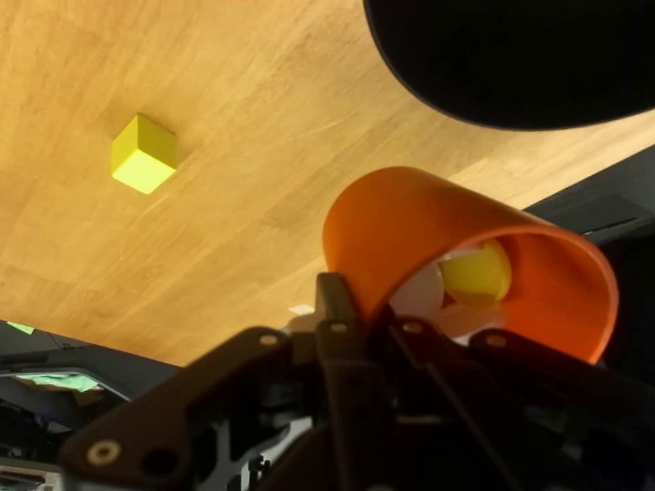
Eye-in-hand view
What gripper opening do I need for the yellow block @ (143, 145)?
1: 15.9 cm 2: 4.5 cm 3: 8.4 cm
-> 2
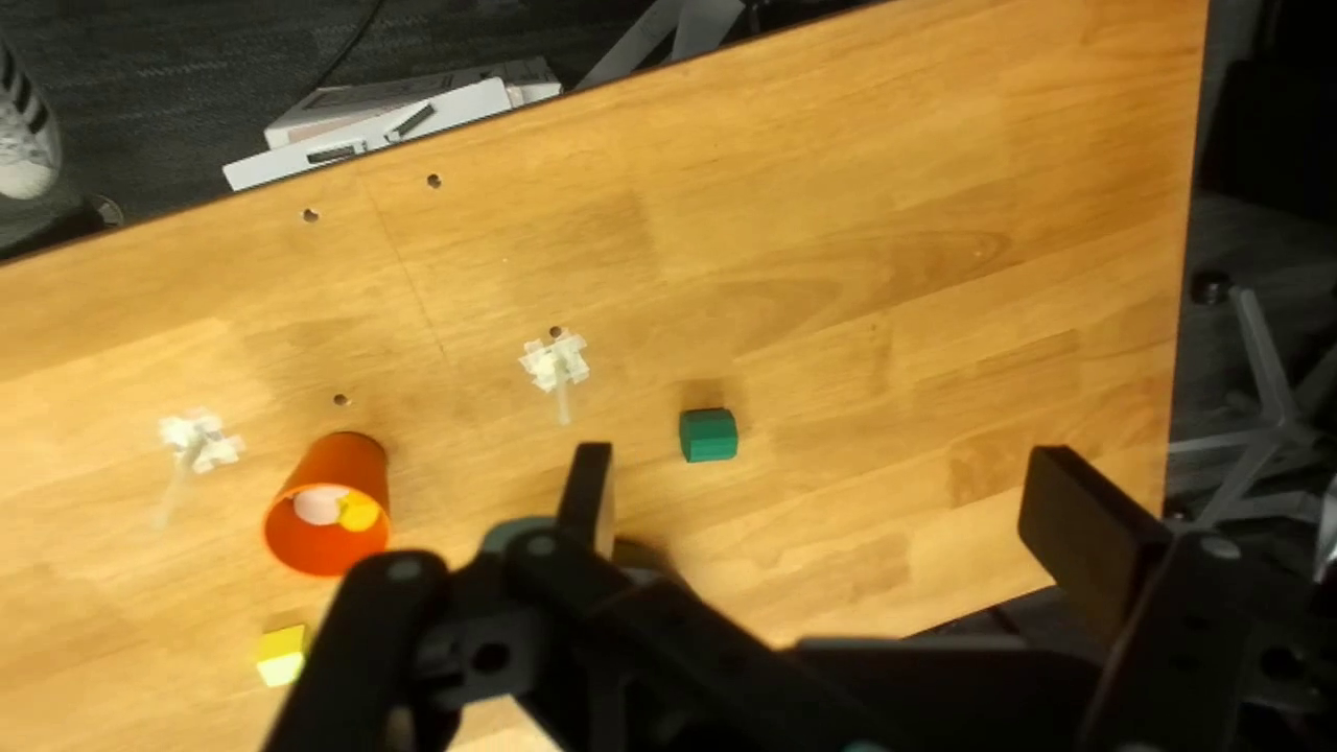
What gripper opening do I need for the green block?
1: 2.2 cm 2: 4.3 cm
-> 2
